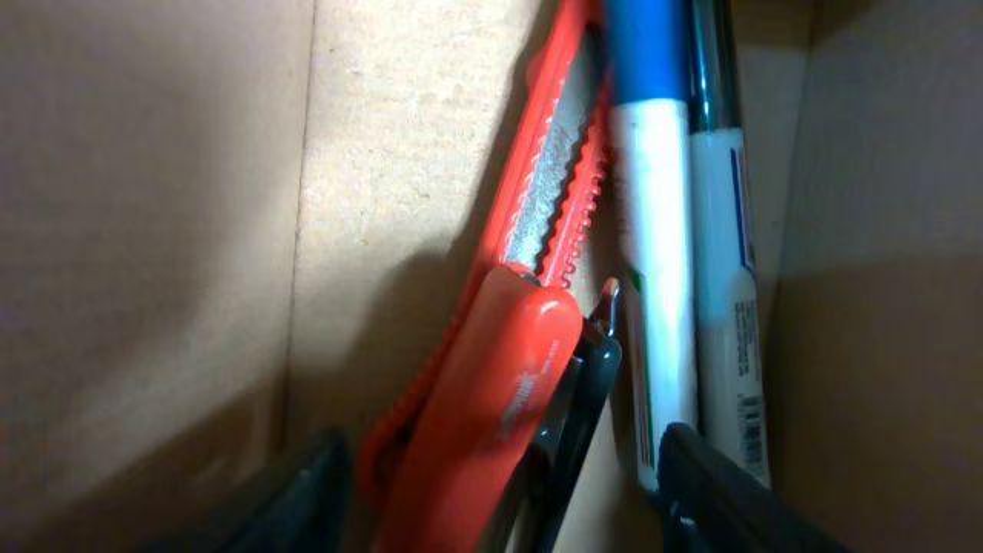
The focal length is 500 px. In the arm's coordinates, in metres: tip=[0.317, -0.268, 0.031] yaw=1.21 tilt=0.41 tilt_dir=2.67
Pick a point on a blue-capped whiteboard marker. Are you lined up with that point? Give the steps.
Blue-capped whiteboard marker: at (647, 22)
Where the gripper would land: (490, 452)
Gap right in the image ≈ 0.036 m
Gap up in the image ≈ 0.092 m
Image right, in the arm's axes = (cos(yaw), sin(yaw)) = (cos(1.21), sin(1.21)) = (0.353, 0.936)
Image up, in the arm's axes = (-sin(yaw), cos(yaw)) = (-0.936, 0.353)
Move = gap right · image right + gap up · image up = 0.036 · (0.353, 0.936) + 0.092 · (-0.936, 0.353) = (-0.073, 0.066) m
Target = tip + move = (0.317, -0.268) + (-0.073, 0.066) = (0.244, -0.202) m
Length of the move = √((-0.073)² + 0.066²) = 0.098 m
Lined up (within 0.02 m)? 0.098 ≥ 0.02, so no
